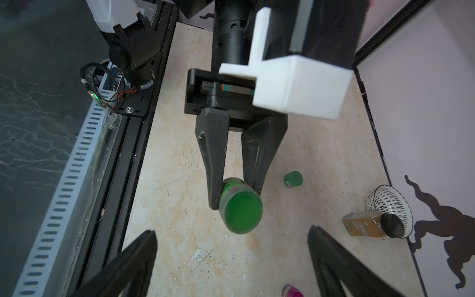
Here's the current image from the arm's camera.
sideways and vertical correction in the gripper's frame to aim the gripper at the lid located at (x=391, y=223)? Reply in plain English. Move 32.5 cm right and 20.1 cm down.
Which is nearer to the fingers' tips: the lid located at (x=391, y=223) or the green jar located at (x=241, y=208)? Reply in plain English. The green jar.
